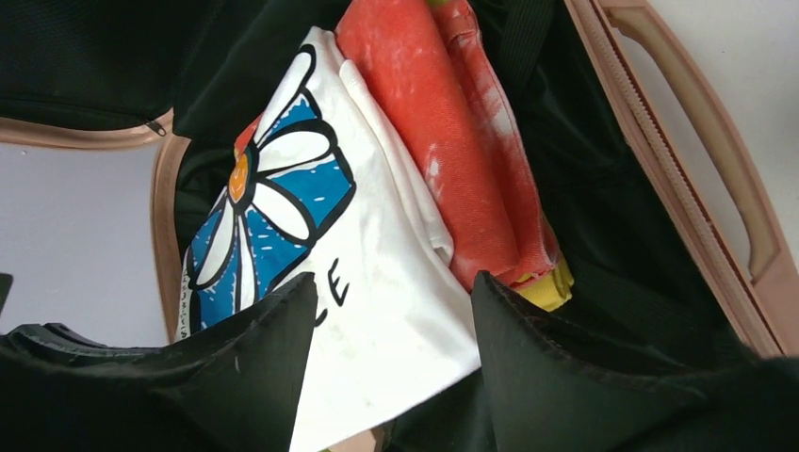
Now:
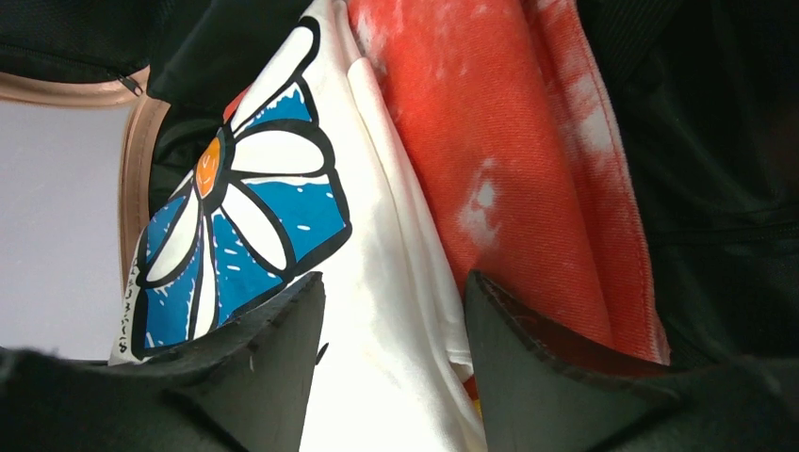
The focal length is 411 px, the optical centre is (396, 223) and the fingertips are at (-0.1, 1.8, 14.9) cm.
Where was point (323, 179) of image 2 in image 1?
[330, 157]
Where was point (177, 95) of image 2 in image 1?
[197, 131]
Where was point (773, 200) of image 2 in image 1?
[619, 156]
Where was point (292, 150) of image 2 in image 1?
[304, 143]
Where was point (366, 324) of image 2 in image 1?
[372, 249]
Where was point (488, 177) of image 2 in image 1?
[434, 156]
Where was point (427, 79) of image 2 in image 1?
[390, 97]
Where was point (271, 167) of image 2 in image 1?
[289, 160]
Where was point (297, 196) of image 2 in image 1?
[311, 177]
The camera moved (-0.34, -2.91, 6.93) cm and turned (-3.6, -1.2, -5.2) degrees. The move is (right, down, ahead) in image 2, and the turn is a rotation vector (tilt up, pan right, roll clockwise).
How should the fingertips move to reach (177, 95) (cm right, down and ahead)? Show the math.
Match in image 1: (197, 131)
Lens distortion: small
With the camera's turn undone = (197, 131) rotated by (3.6, 1.2, 5.2) degrees = (214, 87)
Disparity in x = 214 - 177 = 37 px
Pixels from centre = 214 - 396 = -182 px
Depth = (focal length * move right - pixels from centre * move ahead) / disparity = (411 * (-0.34) - (-182) * 6.93) / 37 = (-139.74 - (-1261.26)) / 37 = 1121.52 / 37 = 30.3 cm
Right of the camera = (x - centre x) * depth / focal length = (177 - 396) * 30.3 / 411 = -16.1 cm
Down from the camera = (y - centre y) * depth / focal length = (95 - 223) * 30.3 / 411 = -9.4 cm
Offset = (right, down, depth) - fingertips = (-16.1, -9.4, 30.3) - (-0.1, 1.8, 14.9) = (-16.0, -11.2, 15.4) cm
If I closed now, would that point be between the fingertips? no
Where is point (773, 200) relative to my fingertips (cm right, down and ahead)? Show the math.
Match in image 1: (619, 156)
Lens distortion: small
With the camera's turn undone = (619, 156) rotated by (3.6, 1.2, 5.2) degrees = (639, 150)
Disparity in x = 639 - 773 = -134 px
Pixels from centre = 639 - 396 = 243 px
Depth = (focal length * move right - pixels from centre * move ahead) / disparity = (411 * (-0.34) - 243 * 6.93) / (-134) = (-139.74 - 1683.99) / (-134) = -1823.73 / (-134) = 13.6 cm
Right of the camera ~ 12.7 cm
Down from the camera ~ -0.7 cm
Offset = (right, down, depth) - fingertips = (12.7, -0.7, 13.6) - (-0.1, 1.8, 14.9) = (12.8, -2.5, -1.3) cm
If I closed now, would that point be between the fingertips? no
